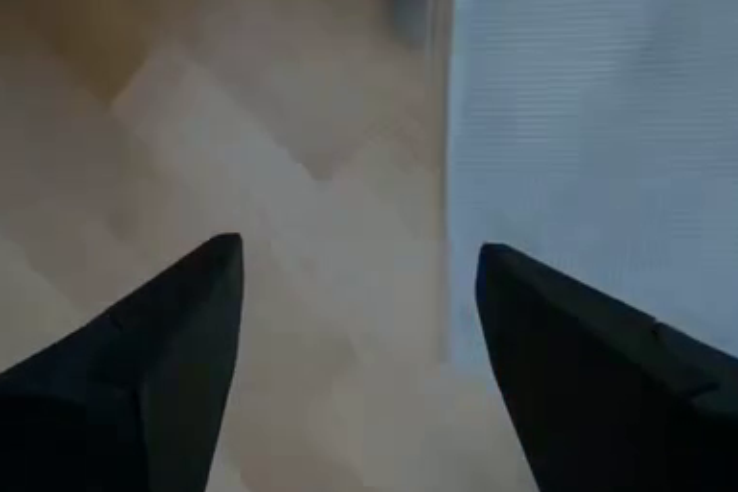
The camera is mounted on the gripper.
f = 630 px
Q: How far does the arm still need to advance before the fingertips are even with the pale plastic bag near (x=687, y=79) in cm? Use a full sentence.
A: The pale plastic bag near (x=687, y=79) lies ahead of the gripper tips, along the gripper axis, by 15.4cm.
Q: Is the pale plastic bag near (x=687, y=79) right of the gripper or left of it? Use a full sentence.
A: Horizontally, the pale plastic bag near (x=687, y=79) is offset from the gripper to the right.
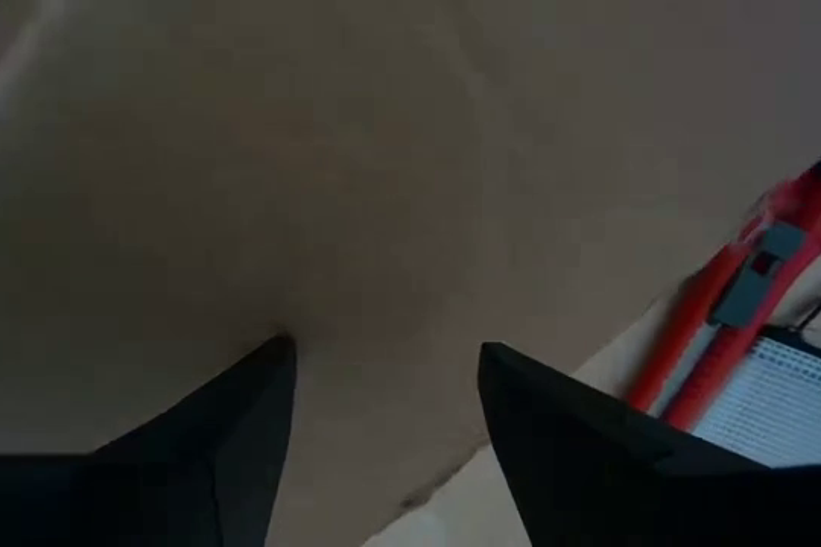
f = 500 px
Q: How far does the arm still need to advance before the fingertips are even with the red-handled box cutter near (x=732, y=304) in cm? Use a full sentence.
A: The red-handled box cutter near (x=732, y=304) lies ahead of the gripper tips, along the gripper axis, by 7.9cm.
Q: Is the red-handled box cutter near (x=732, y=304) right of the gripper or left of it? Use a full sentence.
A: Horizontally, the red-handled box cutter near (x=732, y=304) is offset from the gripper to the right.
